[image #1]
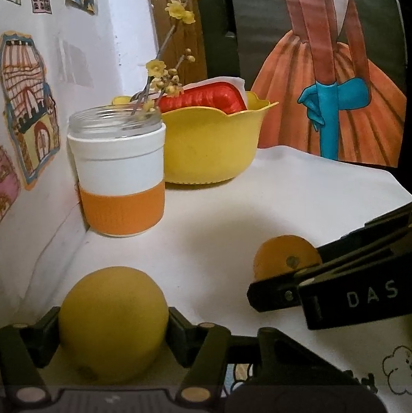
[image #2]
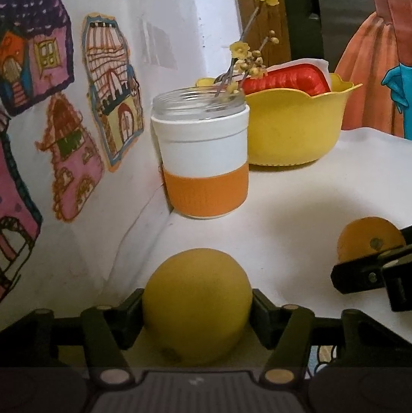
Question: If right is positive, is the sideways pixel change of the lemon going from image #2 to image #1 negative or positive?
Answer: Negative.

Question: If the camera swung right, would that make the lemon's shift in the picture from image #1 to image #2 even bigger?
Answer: No.

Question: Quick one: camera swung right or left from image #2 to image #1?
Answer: Right.

